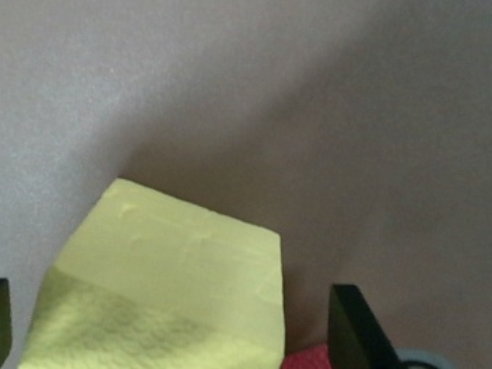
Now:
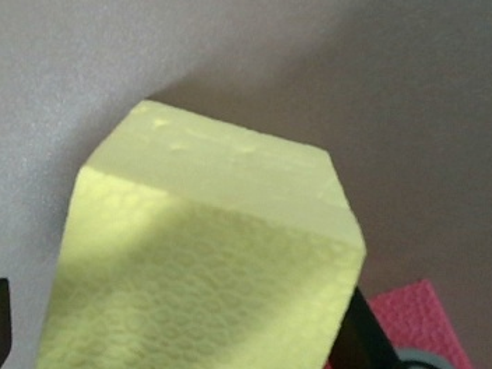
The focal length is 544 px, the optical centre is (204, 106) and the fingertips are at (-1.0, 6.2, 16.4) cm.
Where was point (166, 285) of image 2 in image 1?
out of view
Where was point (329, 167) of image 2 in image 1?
[276, 253]
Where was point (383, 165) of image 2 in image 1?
[329, 247]
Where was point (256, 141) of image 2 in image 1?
[213, 226]
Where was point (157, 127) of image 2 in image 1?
[123, 214]
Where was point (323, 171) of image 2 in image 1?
[269, 259]
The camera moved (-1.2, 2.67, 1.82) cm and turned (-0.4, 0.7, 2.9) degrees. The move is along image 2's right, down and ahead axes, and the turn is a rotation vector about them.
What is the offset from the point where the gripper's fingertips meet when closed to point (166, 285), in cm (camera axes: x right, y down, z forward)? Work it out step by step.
Same point in image 1: out of view, so can't triangulate
Estimated depth ~ 11.2 cm
Right of the camera = (x - centre x) * depth / focal length = (166 - 204) * 11.2 / 544 = -0.8 cm
Down from the camera = (y - centre y) * depth / focal length = (285 - 106) * 11.2 / 544 = 3.7 cm
Offset = (right, down, depth) - fingertips = (-0.8, 3.7, 11.2) - (-1.0, 6.2, 16.4) = (0.2, -2.5, -5.2) cm
Between the fingers? no
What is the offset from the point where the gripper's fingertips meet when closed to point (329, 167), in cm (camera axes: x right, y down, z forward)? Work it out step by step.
Same point in image 1: (276, 253)
Lens distortion: small
Without the rotation = (276, 253) rotated by (0.4, -0.7, -2.9) degrees = (276, 245)
Disparity in y = 245 - 167 = 78 px
Pixels from centre = 245 - 106 = 139 px
Depth = (focal length * move down - pixels from centre * move ahead) / disparity = (544 * 2.67 - 139 * 1.82) / 78 = (1452.48 - 252.98) / 78 = 1199.5 / 78 = 15.4 cm
Right of the camera = (x - centre x) * depth / focal length = (329 - 204) * 15.4 / 544 = 3.5 cm
Down from the camera = (y - centre y) * depth / focal length = (167 - 106) * 15.4 / 544 = 1.7 cm
Offset = (right, down, depth) - fingertips = (3.5, 1.7, 15.4) - (-1.0, 6.2, 16.4) = (4.5, -4.5, -1.0) cm
Between the fingers? no
